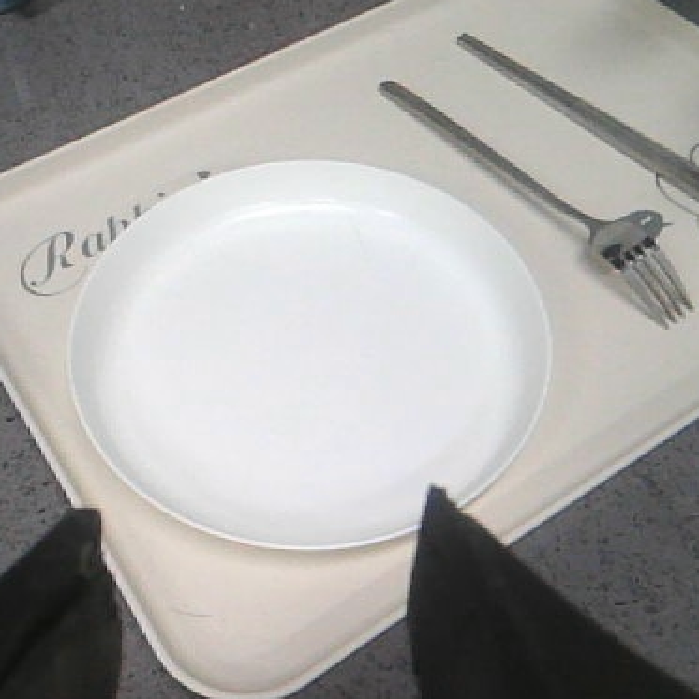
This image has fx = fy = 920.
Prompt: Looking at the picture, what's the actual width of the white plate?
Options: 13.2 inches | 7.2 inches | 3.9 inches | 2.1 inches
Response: 7.2 inches

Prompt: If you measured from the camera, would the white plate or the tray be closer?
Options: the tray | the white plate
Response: the tray

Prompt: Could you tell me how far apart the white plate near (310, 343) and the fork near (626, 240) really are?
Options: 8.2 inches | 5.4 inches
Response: 5.4 inches

